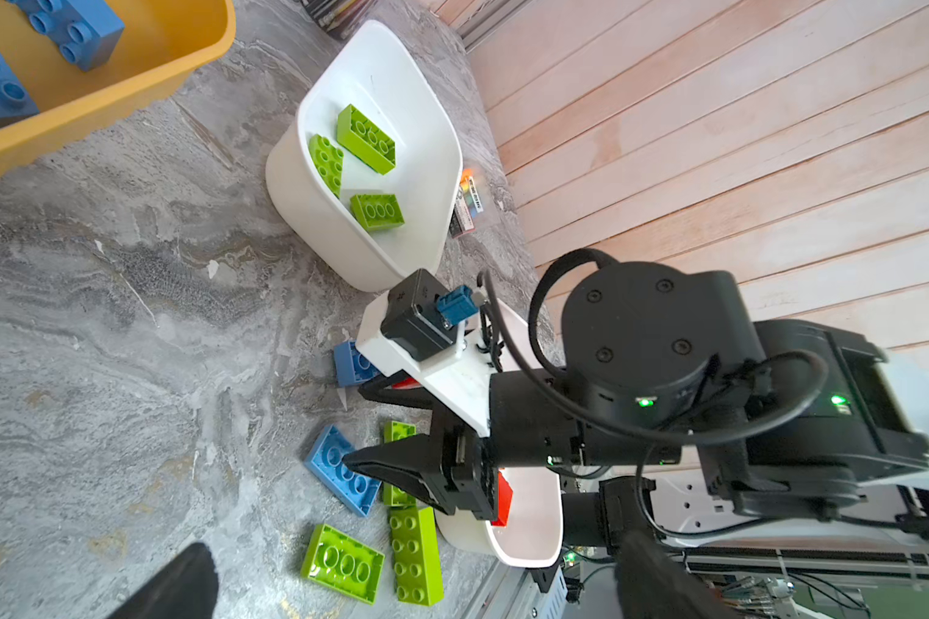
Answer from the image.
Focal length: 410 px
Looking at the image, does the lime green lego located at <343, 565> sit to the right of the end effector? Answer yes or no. No.
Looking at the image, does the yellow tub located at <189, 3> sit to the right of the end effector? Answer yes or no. No.
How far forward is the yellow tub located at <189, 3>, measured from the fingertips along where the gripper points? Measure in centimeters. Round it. 26 cm.
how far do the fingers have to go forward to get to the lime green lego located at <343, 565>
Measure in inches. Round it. 5 in.
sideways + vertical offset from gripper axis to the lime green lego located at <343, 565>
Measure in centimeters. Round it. 5 cm to the left and 18 cm down.
